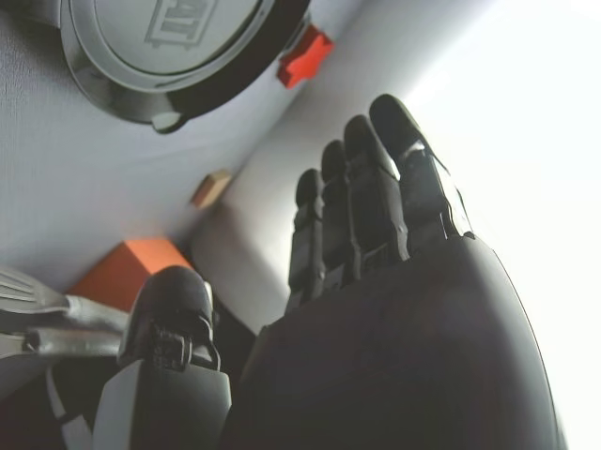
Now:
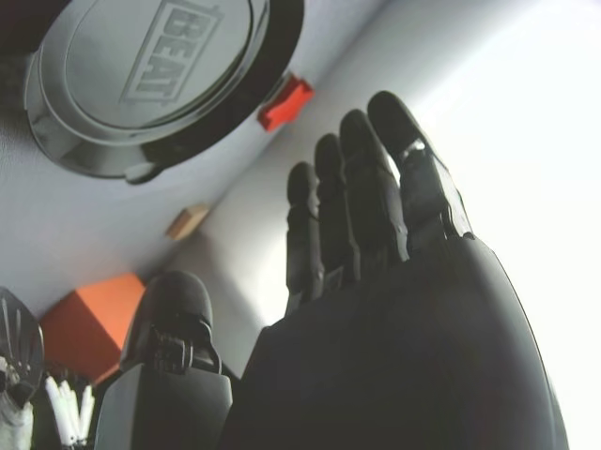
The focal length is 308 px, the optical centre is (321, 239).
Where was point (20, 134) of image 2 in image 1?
[53, 72]
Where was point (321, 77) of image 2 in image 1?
[341, 29]
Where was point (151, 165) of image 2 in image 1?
[177, 115]
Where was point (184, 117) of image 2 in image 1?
[208, 65]
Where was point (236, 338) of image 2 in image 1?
[261, 307]
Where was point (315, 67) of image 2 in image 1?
[333, 17]
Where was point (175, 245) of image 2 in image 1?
[200, 213]
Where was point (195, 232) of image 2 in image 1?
[218, 202]
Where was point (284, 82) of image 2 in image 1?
[303, 29]
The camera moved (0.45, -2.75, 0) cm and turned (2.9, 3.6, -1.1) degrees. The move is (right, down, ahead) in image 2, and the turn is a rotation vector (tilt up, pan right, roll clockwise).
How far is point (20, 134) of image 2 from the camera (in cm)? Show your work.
Same point in image 1: (53, 72)
Lens distortion: too large to triangulate
Depth by eye ≈ 14.6 cm
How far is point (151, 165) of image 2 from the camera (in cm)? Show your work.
Same point in image 1: (177, 115)
Lens distortion: small
Without the rotation = (177, 115) rotated by (-2.9, -3.6, 1.1) degrees = (158, 126)
Disparity in y = 126 − 165 = -39 px
Pixels from centre = 126 − 239 = -113 px
Depth = (focal length × move down − pixels from centre × move ahead) ÷ disparity = (308 × (-2.75) − (-113) × 0) ÷ (-39) = (-847 − 0) ÷ (-39) = -847 ÷ (-39) = 21.7 cm
